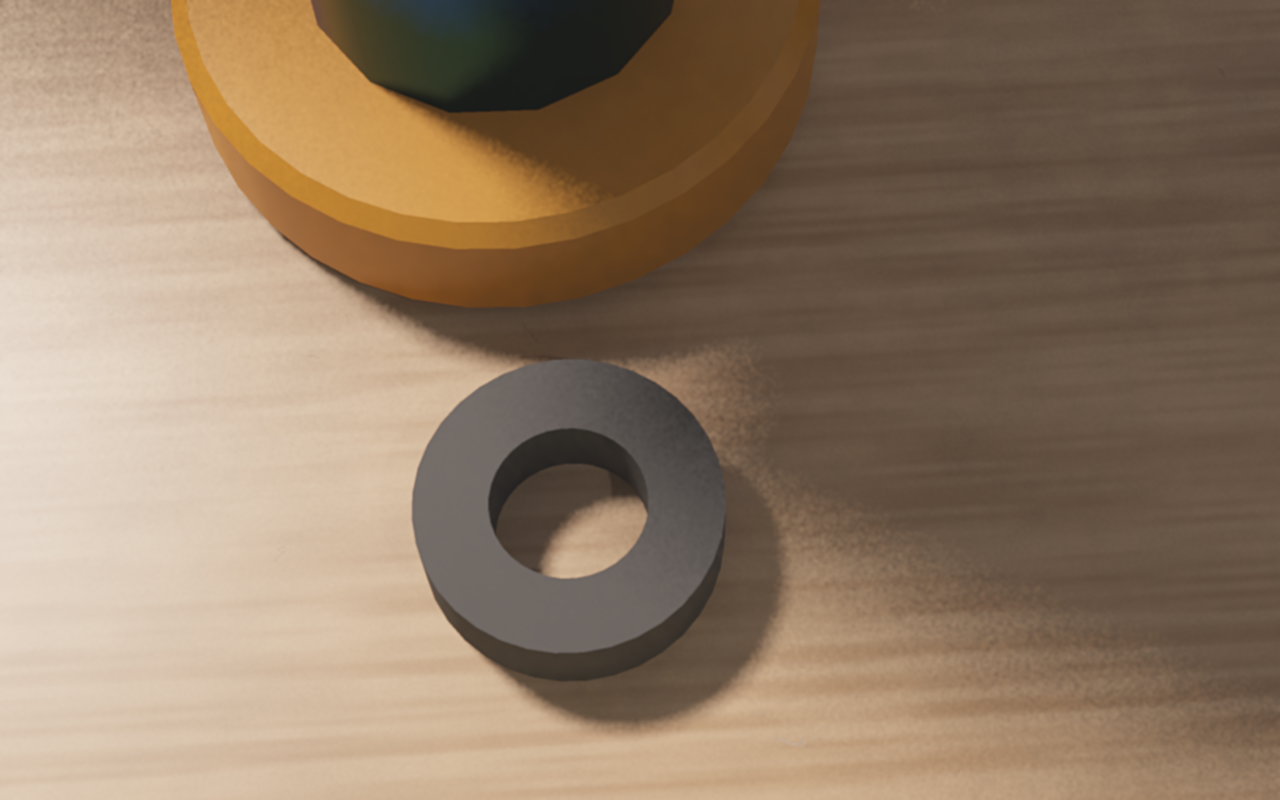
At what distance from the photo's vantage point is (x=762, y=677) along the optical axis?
457 millimetres

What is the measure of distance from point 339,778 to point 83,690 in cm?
5.6

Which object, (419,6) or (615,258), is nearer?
(419,6)

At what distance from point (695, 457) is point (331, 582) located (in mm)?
80

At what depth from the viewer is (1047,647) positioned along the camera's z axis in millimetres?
458

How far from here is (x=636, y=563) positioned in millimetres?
447

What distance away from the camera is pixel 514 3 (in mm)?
435

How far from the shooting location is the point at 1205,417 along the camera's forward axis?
478 millimetres

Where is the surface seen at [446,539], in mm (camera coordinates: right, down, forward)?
(-38, 28, 450)

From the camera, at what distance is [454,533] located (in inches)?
17.75

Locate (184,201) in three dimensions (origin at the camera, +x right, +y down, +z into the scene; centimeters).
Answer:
(-10.1, -4.4, 50.4)

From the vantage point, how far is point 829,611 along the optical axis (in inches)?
18.21

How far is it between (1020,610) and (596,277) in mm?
112

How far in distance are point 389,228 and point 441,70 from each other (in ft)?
0.111

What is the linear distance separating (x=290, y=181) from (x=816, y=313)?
0.115 m

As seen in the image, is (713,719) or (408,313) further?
(408,313)

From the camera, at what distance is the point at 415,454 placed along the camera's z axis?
47.9 centimetres

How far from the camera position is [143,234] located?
0.501m

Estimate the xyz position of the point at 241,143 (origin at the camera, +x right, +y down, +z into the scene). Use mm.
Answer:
(-83, -53, 473)

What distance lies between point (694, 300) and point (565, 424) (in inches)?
1.94

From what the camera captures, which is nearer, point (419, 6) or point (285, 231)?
point (419, 6)
